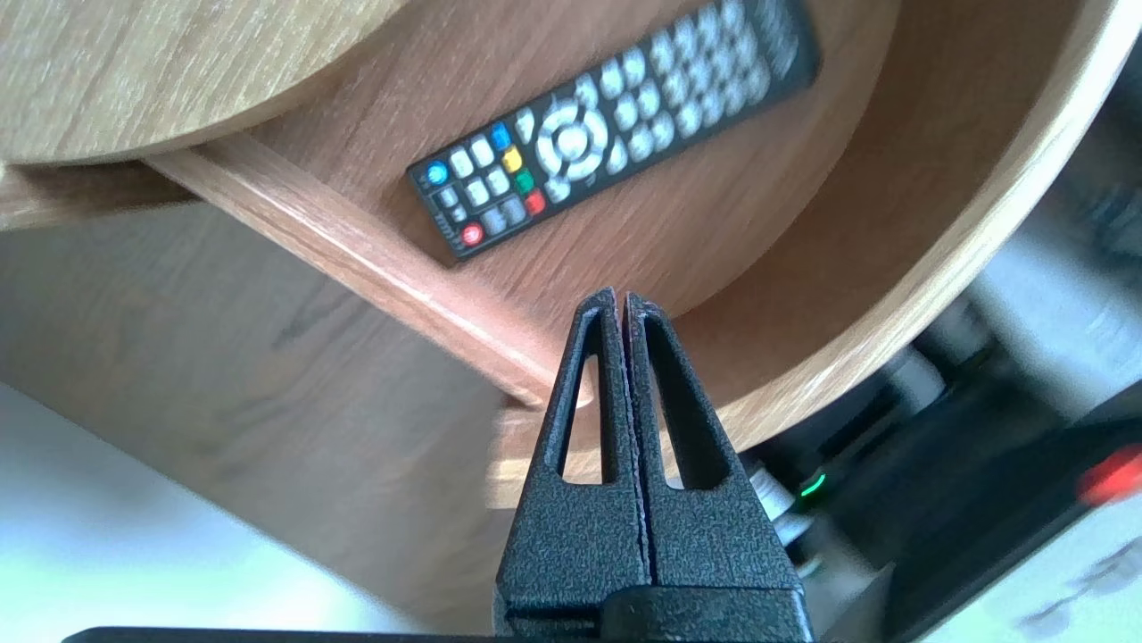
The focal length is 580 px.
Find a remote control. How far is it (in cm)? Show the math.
Location: (727, 61)
Edge pixels: (594, 69), (645, 167)
Apparent size = √((645 - 594)² + (167 - 69)²) = 110 px
Real size ≈ 4.7 cm
Depth = focal length · real size / apparent size = 580 · 4.7 / 110 = 24.8 cm
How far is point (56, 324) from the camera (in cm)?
82.5
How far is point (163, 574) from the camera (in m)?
0.763
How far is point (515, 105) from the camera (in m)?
0.269
